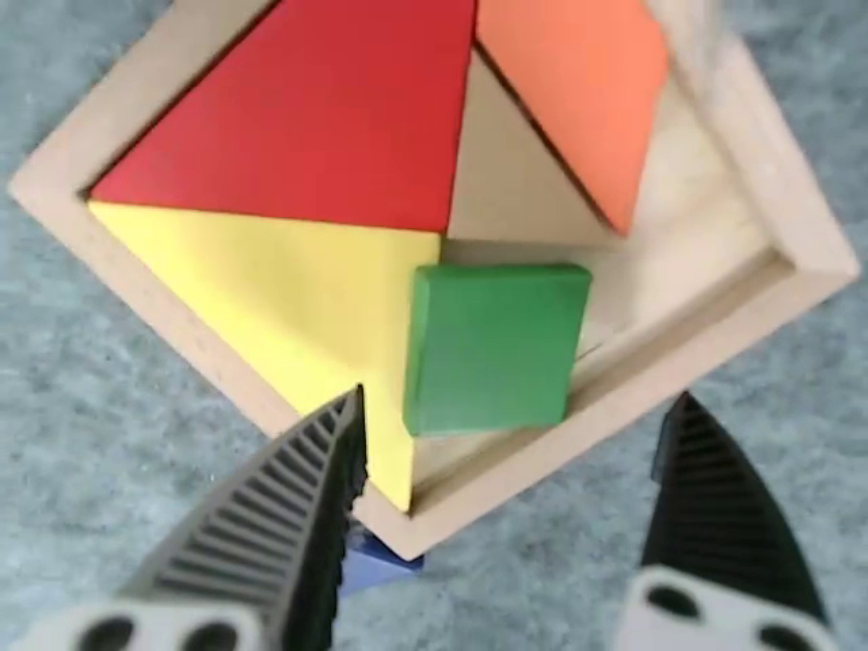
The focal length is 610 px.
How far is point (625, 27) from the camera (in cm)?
11.0
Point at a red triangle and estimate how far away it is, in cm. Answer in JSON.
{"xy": [327, 110], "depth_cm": 11.4}
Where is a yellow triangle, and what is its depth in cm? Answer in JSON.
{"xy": [273, 292], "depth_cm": 12.8}
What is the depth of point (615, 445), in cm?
15.4
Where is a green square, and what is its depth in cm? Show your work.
Location: (495, 346)
Opposite edges: (410, 350), (575, 350)
Span in the image = 575 - 410 = 165 px
Actual span: about 3.5 cm
Depth = focal length * actual span / span in the image = 610 * 3.5 / 165 = 12.9 cm
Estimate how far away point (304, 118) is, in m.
0.115
